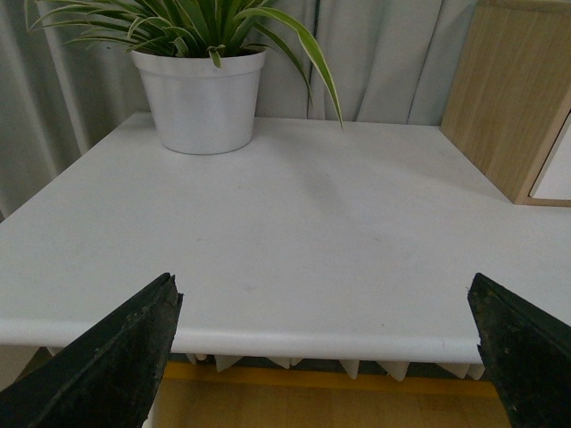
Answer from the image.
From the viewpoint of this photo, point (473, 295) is 97mm away.
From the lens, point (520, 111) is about 422mm away.
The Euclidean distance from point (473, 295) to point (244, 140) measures 474mm.
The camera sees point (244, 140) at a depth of 536mm.
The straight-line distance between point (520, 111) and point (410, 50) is 226mm.
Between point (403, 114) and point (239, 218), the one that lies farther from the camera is point (403, 114).
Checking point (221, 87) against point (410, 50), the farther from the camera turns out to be point (410, 50).
